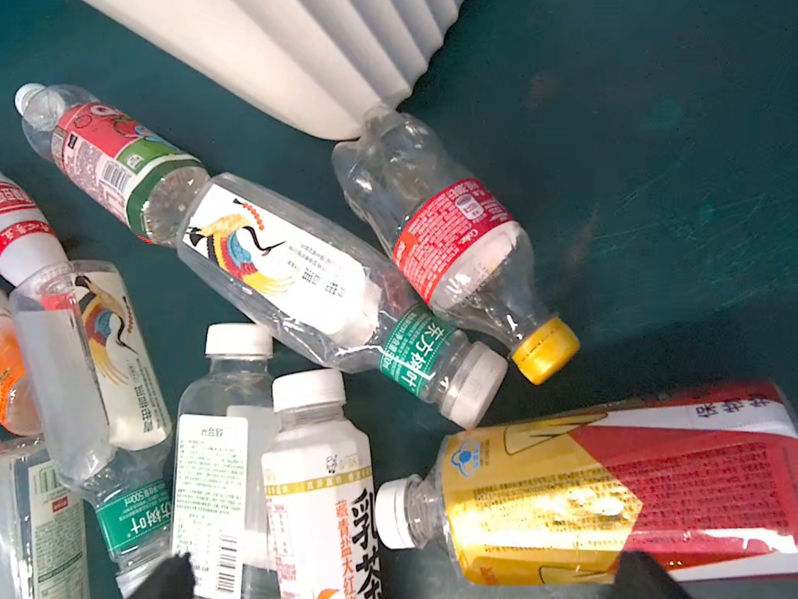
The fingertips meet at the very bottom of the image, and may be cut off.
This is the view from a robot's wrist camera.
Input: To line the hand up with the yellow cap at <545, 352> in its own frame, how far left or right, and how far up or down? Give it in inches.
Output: 2.8 in to the right; 2.1 in down
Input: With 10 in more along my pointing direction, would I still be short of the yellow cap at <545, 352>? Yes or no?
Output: no
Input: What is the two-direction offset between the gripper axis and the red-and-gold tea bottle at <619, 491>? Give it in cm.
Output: 8.8 cm to the right; 7.5 cm down
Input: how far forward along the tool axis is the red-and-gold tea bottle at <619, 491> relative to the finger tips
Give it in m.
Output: approximately 0.087 m
